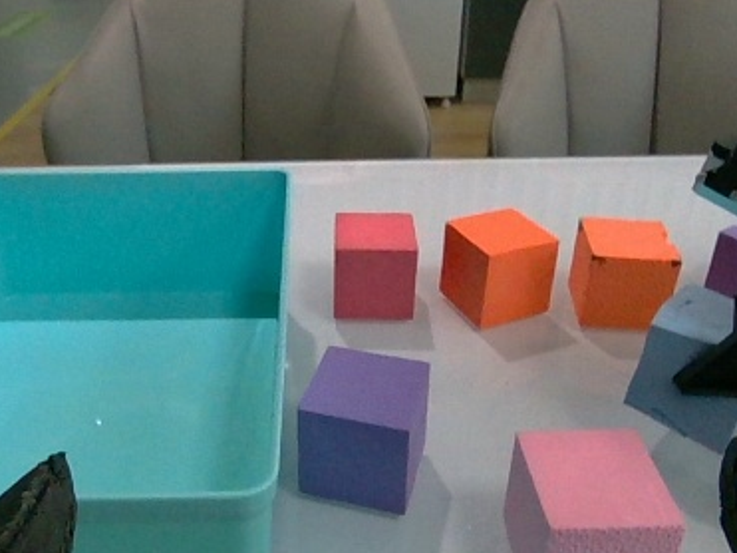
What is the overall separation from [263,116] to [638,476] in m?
0.77

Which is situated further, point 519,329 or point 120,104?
point 120,104

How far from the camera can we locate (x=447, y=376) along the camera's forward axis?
1.752 ft

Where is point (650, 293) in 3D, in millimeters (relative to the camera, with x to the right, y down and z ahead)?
(194, 12, 566)

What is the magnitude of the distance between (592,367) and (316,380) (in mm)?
220

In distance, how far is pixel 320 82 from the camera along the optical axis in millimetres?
1002

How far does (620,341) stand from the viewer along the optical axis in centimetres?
57.7

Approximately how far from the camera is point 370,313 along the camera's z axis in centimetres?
58.2

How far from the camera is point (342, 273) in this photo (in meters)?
0.56

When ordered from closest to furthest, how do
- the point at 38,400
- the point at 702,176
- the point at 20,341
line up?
the point at 702,176
the point at 38,400
the point at 20,341

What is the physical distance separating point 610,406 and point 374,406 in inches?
7.28

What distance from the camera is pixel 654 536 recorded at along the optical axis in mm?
345

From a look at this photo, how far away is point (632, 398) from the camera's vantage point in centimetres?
48.4

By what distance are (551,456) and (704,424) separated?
0.421 feet

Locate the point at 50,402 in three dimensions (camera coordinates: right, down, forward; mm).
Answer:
(-203, 81, 491)

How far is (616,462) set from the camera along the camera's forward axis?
0.37 m

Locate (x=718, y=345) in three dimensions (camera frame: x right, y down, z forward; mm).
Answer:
(179, 35, 421)

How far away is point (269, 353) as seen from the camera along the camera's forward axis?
547 millimetres

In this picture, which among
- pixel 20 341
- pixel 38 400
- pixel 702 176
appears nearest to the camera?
pixel 702 176

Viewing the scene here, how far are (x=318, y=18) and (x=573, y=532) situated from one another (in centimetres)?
80.4

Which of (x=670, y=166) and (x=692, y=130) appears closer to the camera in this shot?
(x=670, y=166)

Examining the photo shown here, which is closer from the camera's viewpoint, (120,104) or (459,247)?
(459,247)

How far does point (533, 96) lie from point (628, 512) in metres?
0.72
